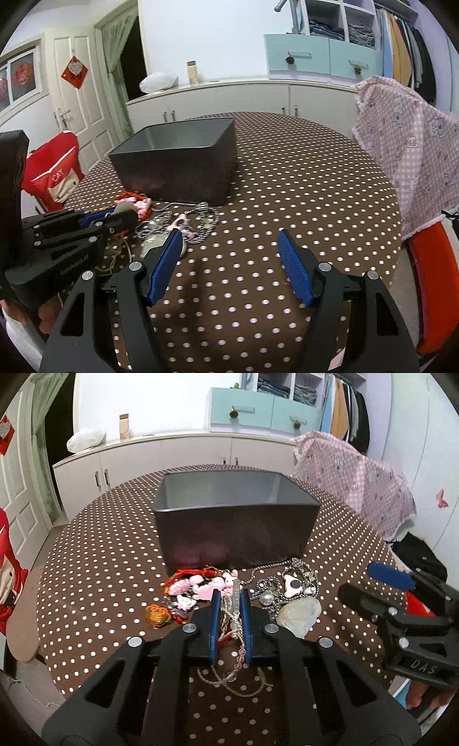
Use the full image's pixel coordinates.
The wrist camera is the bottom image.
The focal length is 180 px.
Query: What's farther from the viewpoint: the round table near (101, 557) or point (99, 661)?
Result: the round table near (101, 557)
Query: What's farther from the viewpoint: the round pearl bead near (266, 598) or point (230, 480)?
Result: point (230, 480)
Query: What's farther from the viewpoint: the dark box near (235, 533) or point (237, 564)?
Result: point (237, 564)
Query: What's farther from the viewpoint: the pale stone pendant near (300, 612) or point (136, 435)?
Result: point (136, 435)
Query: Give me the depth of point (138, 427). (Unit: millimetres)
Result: 968 mm
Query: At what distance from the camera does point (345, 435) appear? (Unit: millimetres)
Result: 844 mm
